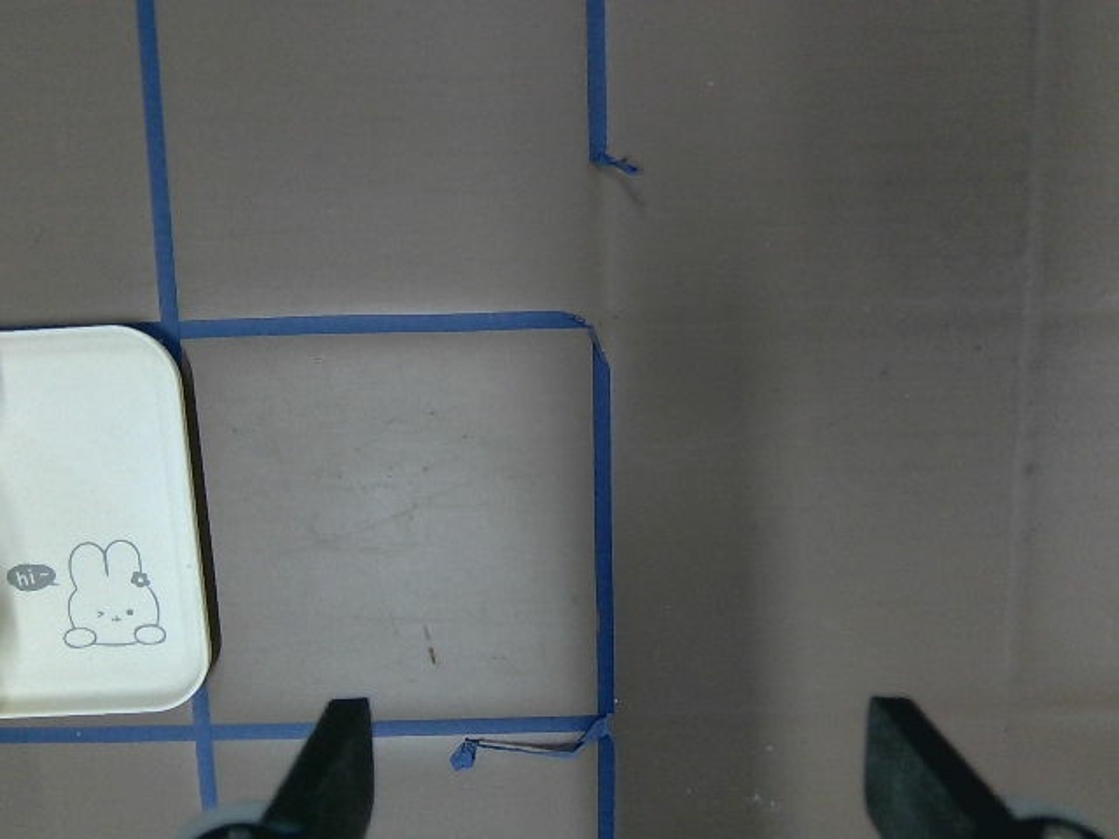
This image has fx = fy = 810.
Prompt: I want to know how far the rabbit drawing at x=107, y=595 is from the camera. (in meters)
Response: 0.470m

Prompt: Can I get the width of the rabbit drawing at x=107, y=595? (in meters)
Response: 0.047m

